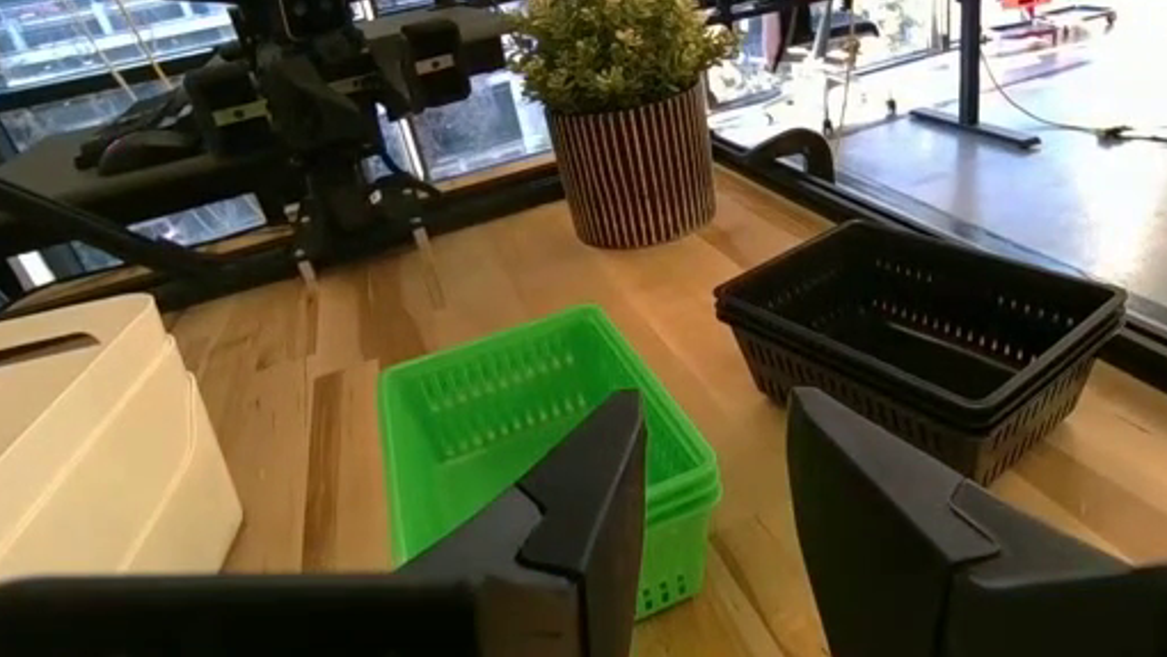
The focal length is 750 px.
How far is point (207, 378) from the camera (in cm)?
52.8
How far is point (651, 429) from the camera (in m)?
0.304
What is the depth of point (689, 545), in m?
0.273
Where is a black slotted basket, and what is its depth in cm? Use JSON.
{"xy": [950, 337], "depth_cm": 41.5}
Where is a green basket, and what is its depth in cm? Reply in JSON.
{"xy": [483, 401], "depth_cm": 37.8}
